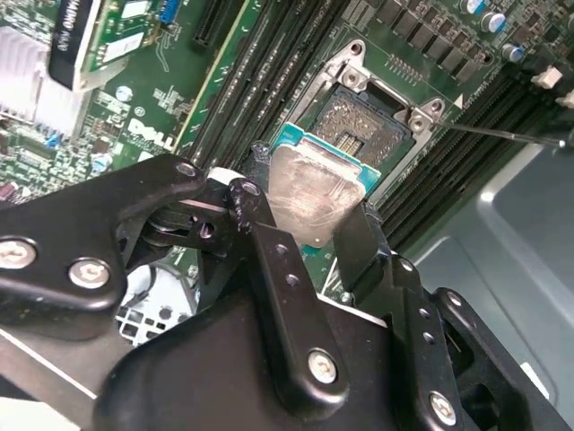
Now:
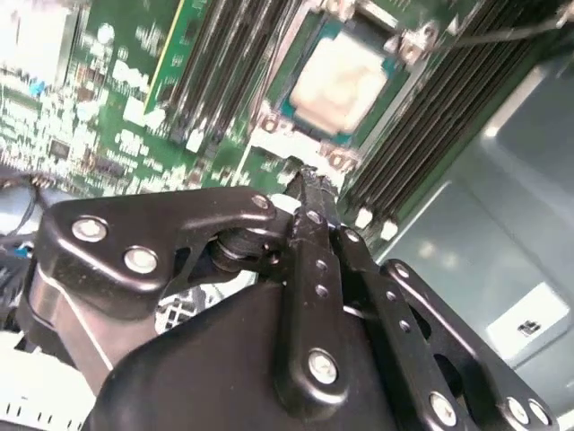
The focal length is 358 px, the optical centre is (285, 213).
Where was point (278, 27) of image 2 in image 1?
[294, 95]
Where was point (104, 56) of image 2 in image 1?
[121, 111]
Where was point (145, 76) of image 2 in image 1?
[160, 133]
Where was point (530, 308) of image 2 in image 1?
hidden
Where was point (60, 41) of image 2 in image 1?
[81, 99]
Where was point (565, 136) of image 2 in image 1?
[557, 217]
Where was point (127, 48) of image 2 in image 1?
[144, 106]
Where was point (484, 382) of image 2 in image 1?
on the gripper
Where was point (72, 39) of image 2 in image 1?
[90, 96]
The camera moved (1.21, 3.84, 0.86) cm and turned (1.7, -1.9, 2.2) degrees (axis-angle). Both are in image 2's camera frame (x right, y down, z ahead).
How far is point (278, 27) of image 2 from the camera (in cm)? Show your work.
Match in image 1: (294, 95)
Lens distortion: small
Without the rotation = (294, 95) rotated by (-1.7, 1.9, -2.2) degrees = (301, 106)
Shift in y = 106 - 27 = 79 px
Pixels from centre = 106 - 213 = -107 px
Depth = (focal length × move down - pixels from centre × move ahead) / shift = (358 × 3.84 - (-107) × 0.86) / 79 = (1374.72 - (-92.02)) / 79 = 1466.74 / 79 = 18.6 cm
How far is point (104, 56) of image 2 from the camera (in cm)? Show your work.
Match in image 1: (121, 111)
Lens distortion: small
Without the rotation = (121, 111) rotated by (-1.7, 1.9, -2.2) degrees = (133, 130)
Shift in y = 130 - 56 = 74 px
Pixels from centre = 130 - 213 = -83 px
Depth = (focal length × move down - pixels from centre × move ahead) / shift = (358 × 3.84 - (-83) × 0.86) / 74 = (1374.72 - (-71.38)) / 74 = 1446.1 / 74 = 19.5 cm
